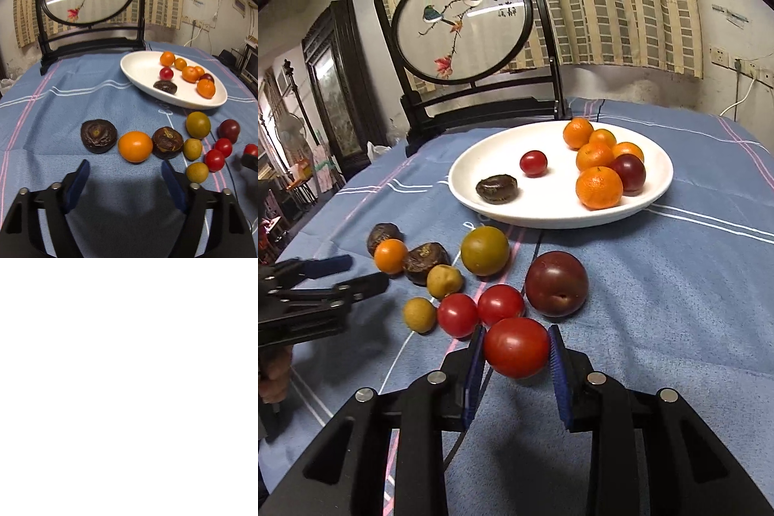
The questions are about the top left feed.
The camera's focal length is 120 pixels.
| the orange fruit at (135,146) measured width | 3.8 cm |
